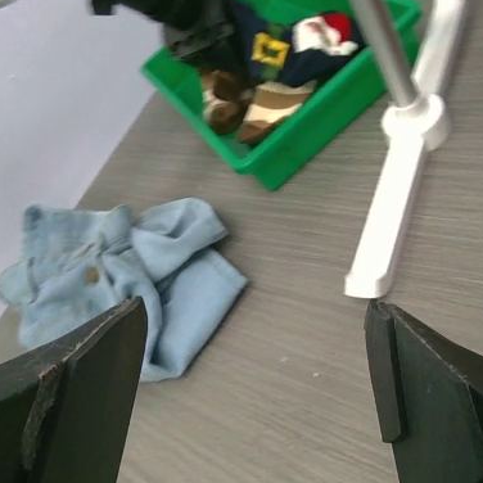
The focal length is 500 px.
Is the tan sock at <228, 96> more than 3 cm in width?
a. Yes b. No
-> a.
What's the camera's distance to the tan sock at <228, 96>?
a. 61 cm b. 38 cm
-> a.
